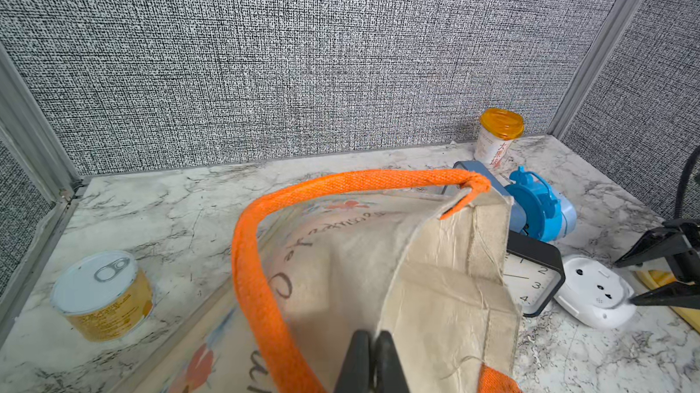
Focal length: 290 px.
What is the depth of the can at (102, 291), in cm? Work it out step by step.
Physical size ≈ 9.2 cm
Edge pixels: (76, 262), (134, 326)
Size in pixels = √((134 − 76)² + (326 − 262)²) = 86 px
Distance = focal length × physical size / size in pixels = 290 × 9.2 / 86 = 31.0 cm
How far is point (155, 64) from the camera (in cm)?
47.1
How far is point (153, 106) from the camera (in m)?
0.50
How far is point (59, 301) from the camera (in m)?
0.30
